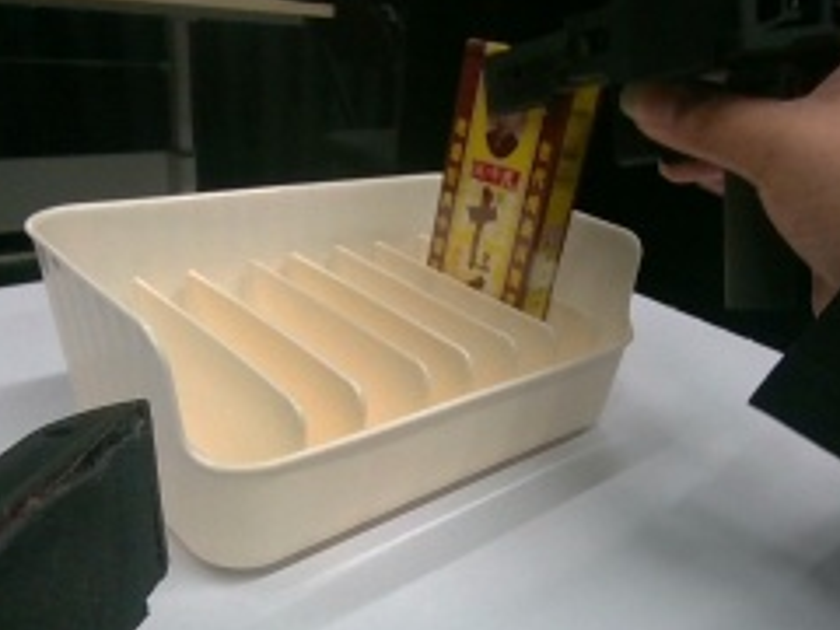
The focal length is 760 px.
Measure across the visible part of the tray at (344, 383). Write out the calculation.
Actual size ≈ 22.6 cm
Opposite edges: (79, 393), (623, 344)
Size in pixels = √((623 - 79)² + (393 - 344)²) = 546 px
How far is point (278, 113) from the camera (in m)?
2.35
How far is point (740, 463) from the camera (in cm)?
36.7
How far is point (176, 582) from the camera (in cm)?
25.4
